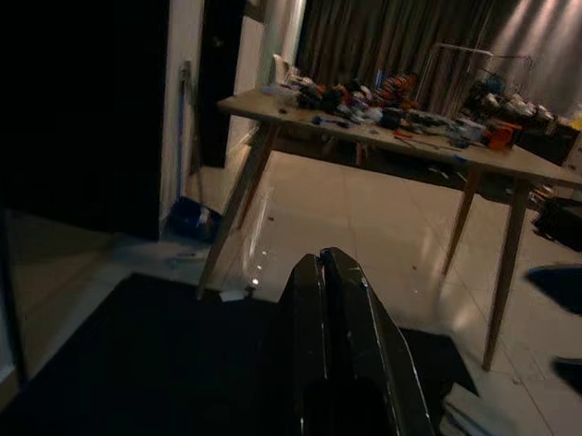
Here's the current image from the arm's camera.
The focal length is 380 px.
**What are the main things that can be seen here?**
A wooden table covered in small items, a blue dustpan with a long handle, a dark floor mat, curtains, a tiled floor and part of a dark gripper.

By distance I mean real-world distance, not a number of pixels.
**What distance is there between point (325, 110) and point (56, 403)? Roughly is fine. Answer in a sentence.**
From point (325, 110) to point (56, 403) it is 111 cm.

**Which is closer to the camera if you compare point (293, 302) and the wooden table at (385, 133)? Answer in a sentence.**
The nearer to the camera, of point (293, 302) and the wooden table at (385, 133), is point (293, 302).

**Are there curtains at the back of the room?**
Yes, long curtains hang at the back of the room.

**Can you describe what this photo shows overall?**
This is a dim indoor room with a pale, shiny tiled floor, seen past a dark gripper in the foreground. A cluttered piece of furniture with slanted legs stands across the room, with long curtains behind it. A dark mat covers part of the floor nearby.

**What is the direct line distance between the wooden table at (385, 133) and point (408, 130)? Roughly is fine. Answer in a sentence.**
The distance from the wooden table at (385, 133) to point (408, 130) is 20 cm.

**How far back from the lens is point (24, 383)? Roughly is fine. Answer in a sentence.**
The distance from the camera to point (24, 383) is 91 cm.

